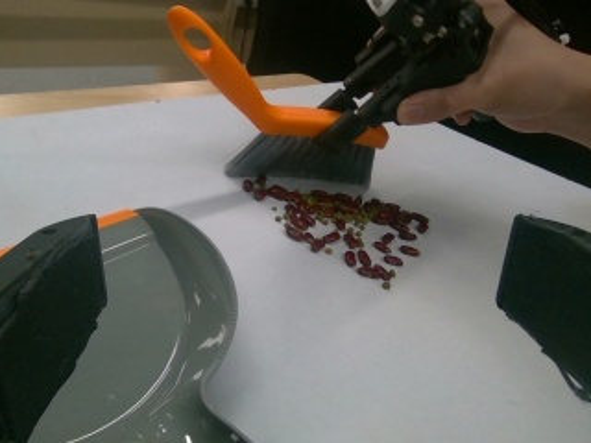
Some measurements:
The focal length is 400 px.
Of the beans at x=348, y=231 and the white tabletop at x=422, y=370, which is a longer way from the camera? the beans
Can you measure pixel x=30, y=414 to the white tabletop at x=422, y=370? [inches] 8.4 inches
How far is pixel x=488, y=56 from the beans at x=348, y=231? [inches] 6.1 inches
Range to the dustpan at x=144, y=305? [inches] 8.3 inches
